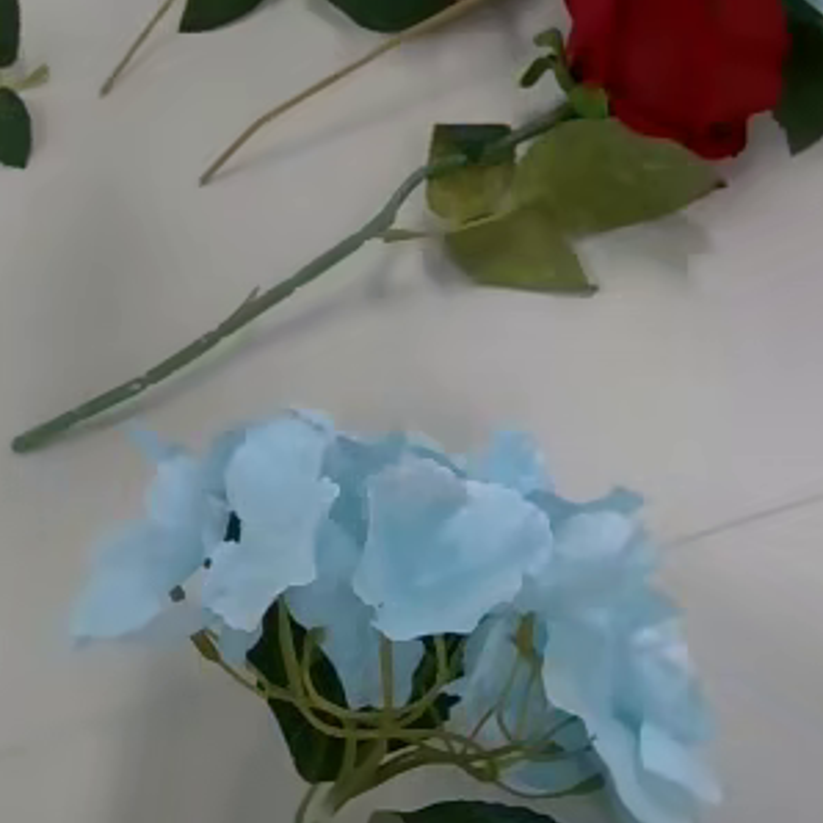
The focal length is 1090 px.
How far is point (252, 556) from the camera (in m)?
0.248
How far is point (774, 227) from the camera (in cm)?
36.1
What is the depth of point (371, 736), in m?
0.269
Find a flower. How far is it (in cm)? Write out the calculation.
Pixel: (694, 45)
Opposite edges: (570, 55), (788, 44)
Size in pixels = sqrt((788 - 570)^2 + (55 - 44)^2) = 218 px
Physical size ≈ 6.6 cm
Distance from the camera = focal length * physical size / size in pixels = 1090 * 6.6 / 218 = 33.0 cm
